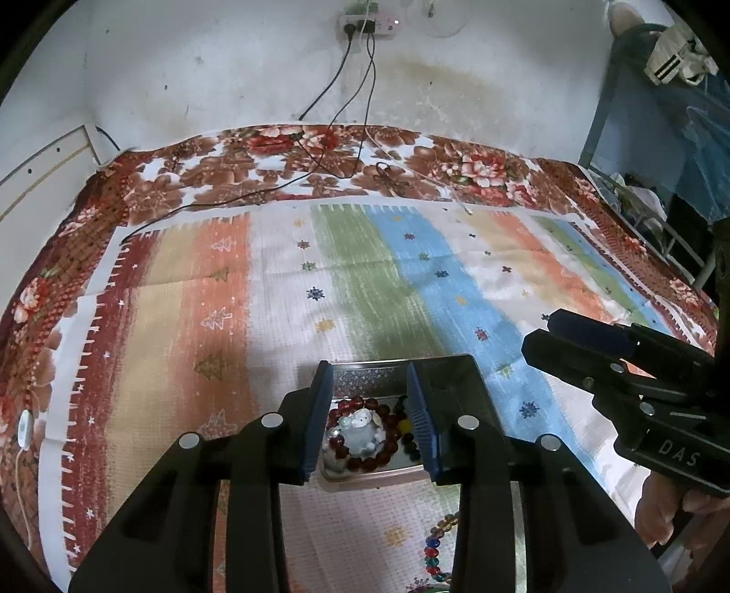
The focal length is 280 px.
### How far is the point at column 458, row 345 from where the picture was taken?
About 33.3 cm.

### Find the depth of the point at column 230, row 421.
About 22.3 cm.

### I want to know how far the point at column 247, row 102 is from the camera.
About 65.7 cm.

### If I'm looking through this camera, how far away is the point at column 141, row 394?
About 21.6 cm.

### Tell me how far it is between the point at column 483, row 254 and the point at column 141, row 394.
About 57.5 cm.

